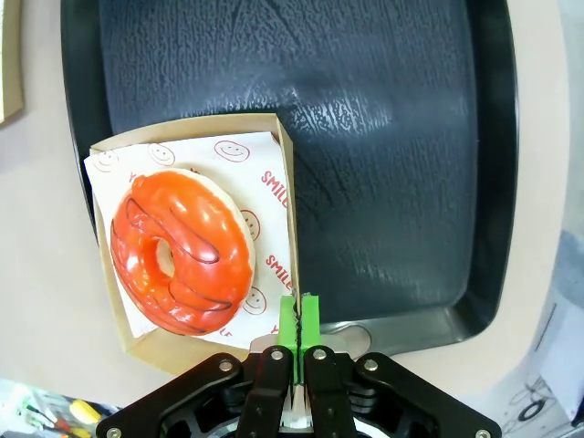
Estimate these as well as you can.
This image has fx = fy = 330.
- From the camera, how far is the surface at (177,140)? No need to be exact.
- ~15 cm
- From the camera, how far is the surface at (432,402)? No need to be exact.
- ~8 cm
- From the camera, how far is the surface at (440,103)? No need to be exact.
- ~19 cm
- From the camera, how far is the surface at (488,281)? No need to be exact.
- ~22 cm
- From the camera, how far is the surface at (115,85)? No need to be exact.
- ~19 cm
